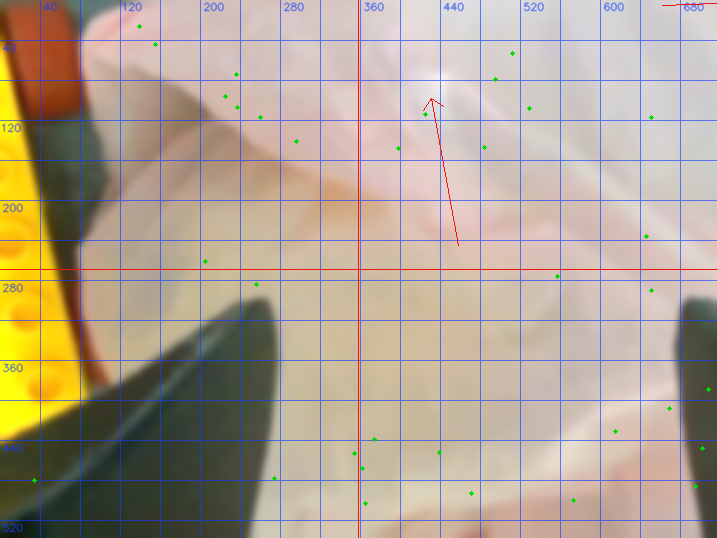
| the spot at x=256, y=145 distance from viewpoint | 19.9 centimetres |
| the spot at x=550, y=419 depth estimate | 15.6 centimetres |
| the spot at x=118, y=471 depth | 9.1 centimetres |
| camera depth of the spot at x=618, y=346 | 15.6 centimetres |
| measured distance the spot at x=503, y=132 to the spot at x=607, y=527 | 7.8 centimetres |
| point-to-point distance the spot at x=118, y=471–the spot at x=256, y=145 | 11.7 centimetres |
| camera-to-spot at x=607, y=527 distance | 18.6 centimetres |
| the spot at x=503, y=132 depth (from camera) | 18.4 centimetres |
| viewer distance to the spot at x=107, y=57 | 20.8 centimetres |
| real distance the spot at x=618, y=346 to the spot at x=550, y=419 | 1.6 centimetres |
